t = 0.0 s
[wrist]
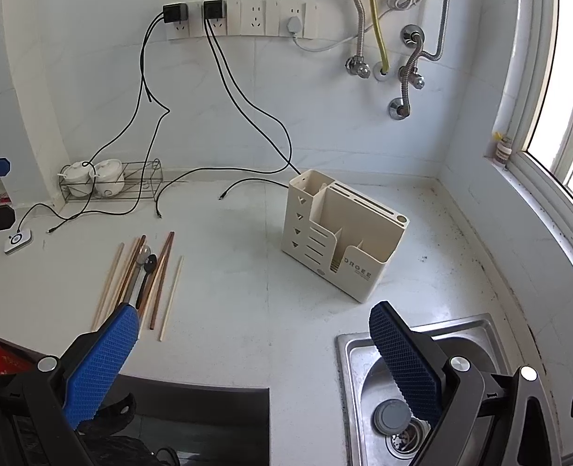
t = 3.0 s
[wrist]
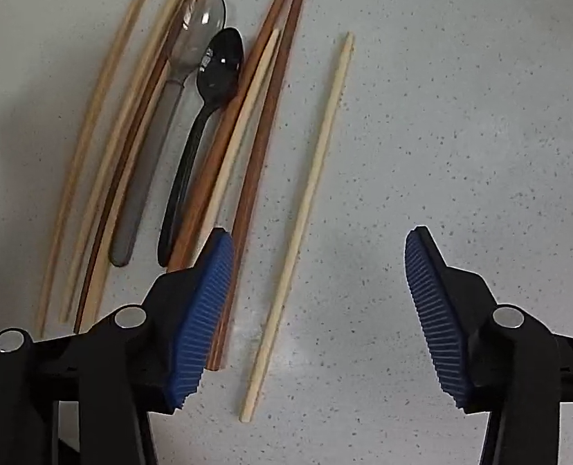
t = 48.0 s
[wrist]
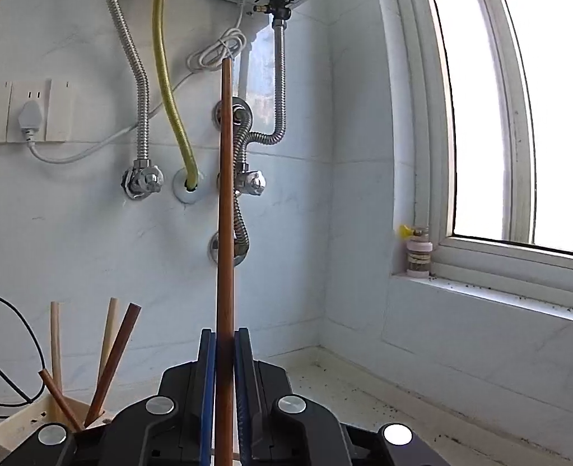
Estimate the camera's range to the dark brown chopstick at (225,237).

0.133m

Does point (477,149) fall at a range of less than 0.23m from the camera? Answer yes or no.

no

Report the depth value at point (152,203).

0.458m

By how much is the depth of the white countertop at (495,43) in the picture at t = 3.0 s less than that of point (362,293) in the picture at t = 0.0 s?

0.330m

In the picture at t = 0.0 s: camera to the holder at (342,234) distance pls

0.529m

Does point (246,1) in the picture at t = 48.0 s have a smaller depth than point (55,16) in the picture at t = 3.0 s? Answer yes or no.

no

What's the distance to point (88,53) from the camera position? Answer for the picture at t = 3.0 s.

0.253m

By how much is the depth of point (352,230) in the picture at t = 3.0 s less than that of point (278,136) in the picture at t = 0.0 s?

0.540m

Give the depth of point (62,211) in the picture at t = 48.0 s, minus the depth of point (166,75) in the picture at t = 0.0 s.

-0.197m

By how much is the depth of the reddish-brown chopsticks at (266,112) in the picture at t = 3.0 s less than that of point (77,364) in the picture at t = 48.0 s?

0.199m

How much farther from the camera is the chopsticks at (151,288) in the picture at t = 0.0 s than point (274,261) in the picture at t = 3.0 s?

0.306m

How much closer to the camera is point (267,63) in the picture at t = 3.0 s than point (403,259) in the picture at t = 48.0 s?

0.353m

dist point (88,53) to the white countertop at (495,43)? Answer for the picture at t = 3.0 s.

0.258m

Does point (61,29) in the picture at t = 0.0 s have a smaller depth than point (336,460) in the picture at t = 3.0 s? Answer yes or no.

no

